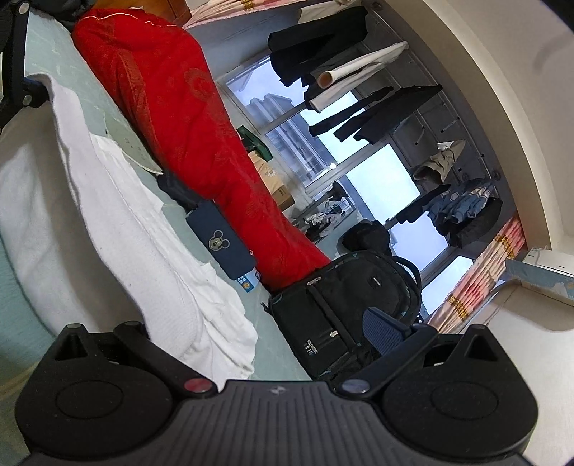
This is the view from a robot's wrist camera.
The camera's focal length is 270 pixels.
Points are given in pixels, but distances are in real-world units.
Prompt: Measure how far the point at x=481, y=344 and the point at x=329, y=177 are from each other.
Response: Approximately 2.75 m.

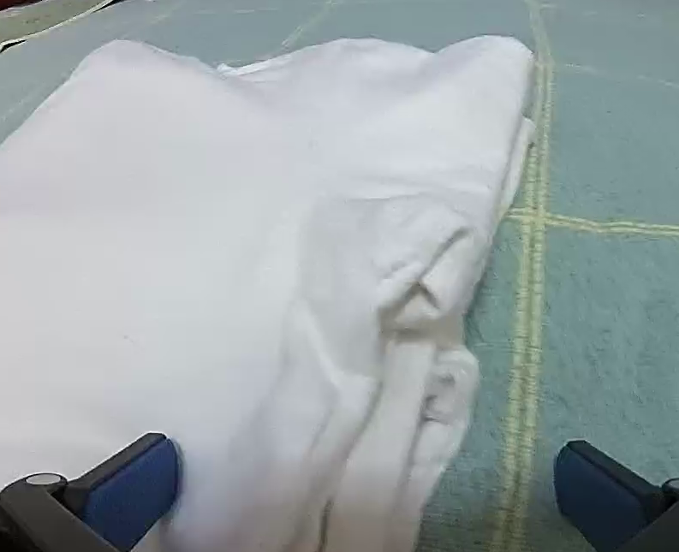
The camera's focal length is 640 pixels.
Prompt: Measure how far the point at x=53, y=371 and the point at x=419, y=268 are from each other.
Response: Approximately 0.09 m.

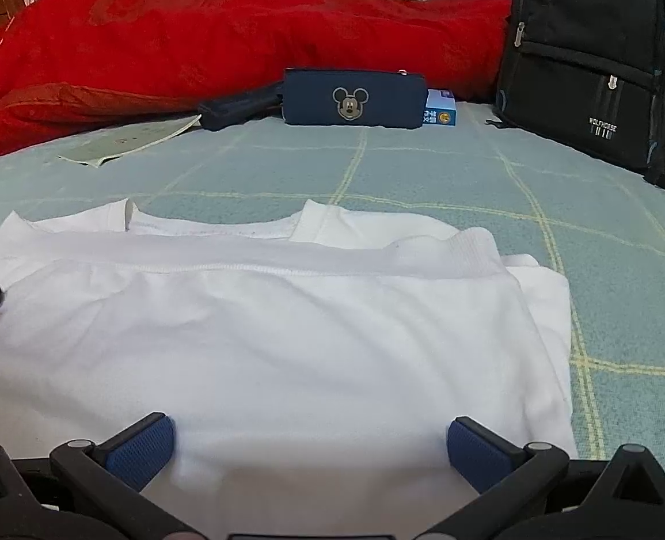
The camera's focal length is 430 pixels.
Prompt: Measure how far the point at x=507, y=496 and the point at x=506, y=4 are from each other.
Response: Approximately 0.90 m.

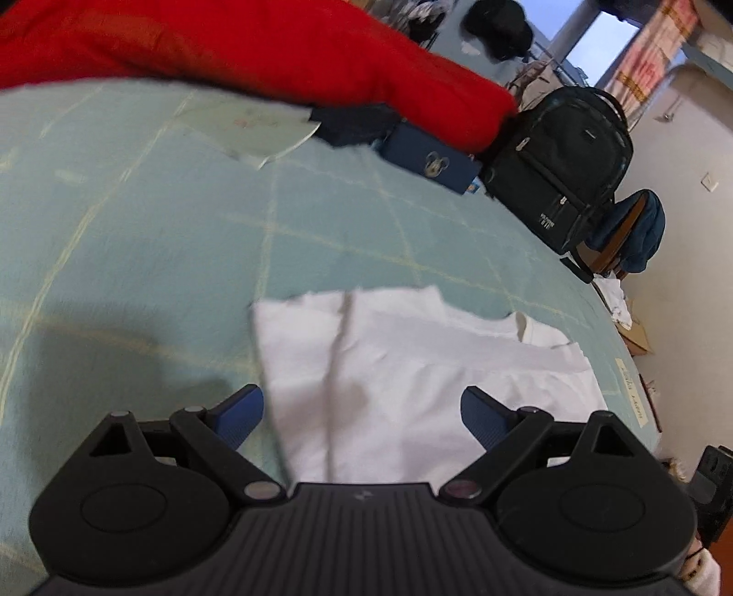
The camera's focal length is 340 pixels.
Prompt: Measure how far the point at x=421, y=383 and the point at x=435, y=87 are from each other.
Response: Approximately 0.70 m.

